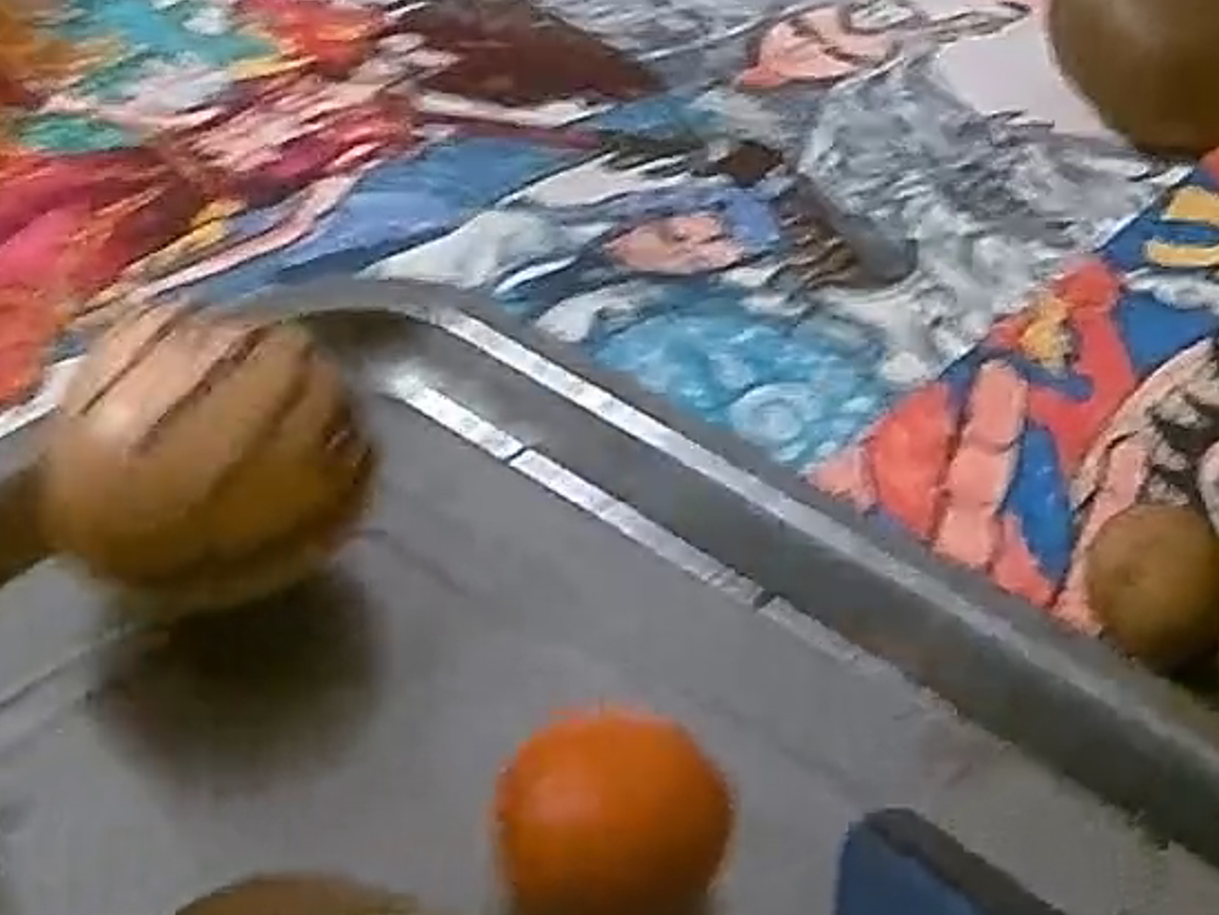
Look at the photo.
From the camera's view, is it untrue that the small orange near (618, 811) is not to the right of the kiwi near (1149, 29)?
No
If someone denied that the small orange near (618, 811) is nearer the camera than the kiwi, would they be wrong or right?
Wrong
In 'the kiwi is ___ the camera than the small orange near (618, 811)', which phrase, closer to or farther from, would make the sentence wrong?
Closer to
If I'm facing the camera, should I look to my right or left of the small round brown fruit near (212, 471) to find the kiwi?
Left
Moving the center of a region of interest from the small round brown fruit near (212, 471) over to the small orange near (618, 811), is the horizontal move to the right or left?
Right
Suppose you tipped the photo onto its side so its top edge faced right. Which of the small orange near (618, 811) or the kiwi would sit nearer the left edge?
The small orange
